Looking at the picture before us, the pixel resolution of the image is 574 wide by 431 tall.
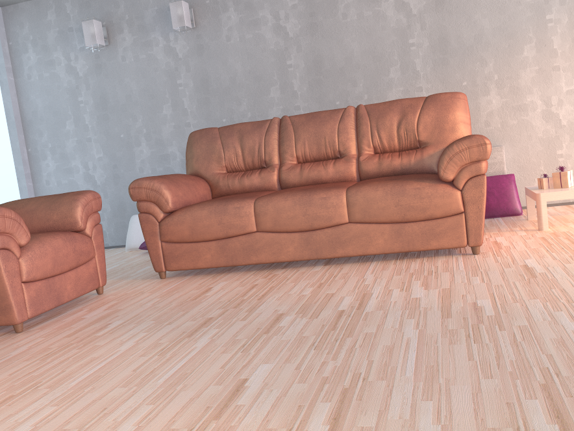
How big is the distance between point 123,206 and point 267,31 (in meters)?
2.16

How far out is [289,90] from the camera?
16.6 feet

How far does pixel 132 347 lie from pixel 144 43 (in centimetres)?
378

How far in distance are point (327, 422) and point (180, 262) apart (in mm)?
2315

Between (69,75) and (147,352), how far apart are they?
417 cm

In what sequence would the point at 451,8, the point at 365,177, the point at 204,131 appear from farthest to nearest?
the point at 451,8 → the point at 204,131 → the point at 365,177

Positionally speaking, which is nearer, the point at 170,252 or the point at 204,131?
the point at 170,252

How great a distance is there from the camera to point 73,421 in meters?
1.65

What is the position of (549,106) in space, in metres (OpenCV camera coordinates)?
(2.07, -0.86, 4.54)

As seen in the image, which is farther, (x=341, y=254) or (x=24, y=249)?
(x=341, y=254)

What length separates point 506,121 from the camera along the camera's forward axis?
4636 millimetres

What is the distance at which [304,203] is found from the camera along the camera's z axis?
3338 millimetres

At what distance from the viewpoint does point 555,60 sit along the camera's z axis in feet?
14.7

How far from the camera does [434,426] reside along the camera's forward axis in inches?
52.7

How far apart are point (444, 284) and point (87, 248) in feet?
6.46

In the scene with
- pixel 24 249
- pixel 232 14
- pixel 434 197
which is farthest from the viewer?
pixel 232 14

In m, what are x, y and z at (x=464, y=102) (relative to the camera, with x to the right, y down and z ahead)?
(1.19, -0.75, 3.84)

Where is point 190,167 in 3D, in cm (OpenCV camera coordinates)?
(-72, -36, 429)

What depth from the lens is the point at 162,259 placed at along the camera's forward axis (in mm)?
3639

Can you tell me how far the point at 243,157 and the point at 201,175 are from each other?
0.34m

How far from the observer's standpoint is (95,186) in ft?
18.6

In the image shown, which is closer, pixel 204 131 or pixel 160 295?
pixel 160 295

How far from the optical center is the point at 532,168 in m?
4.63
